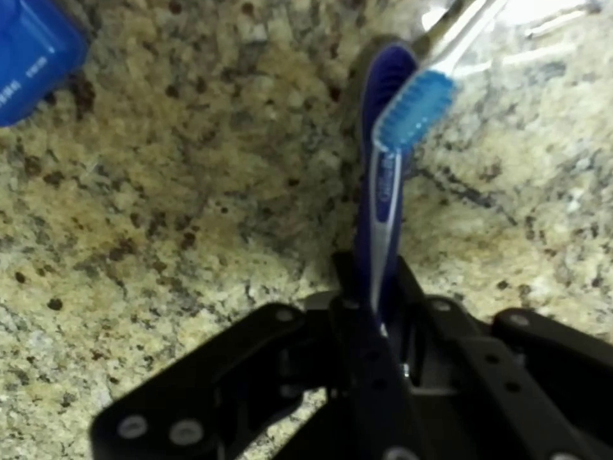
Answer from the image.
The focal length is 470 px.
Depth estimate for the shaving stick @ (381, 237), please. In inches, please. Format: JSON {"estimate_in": 5.5}
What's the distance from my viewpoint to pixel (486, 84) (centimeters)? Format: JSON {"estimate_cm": 13.8}
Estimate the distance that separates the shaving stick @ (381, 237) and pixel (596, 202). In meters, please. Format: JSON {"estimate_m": 0.074}
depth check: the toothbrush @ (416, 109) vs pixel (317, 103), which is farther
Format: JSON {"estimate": "pixel (317, 103)"}
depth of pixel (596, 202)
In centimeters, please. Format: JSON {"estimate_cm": 15.5}
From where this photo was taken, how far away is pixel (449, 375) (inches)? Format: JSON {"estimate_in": 4.2}
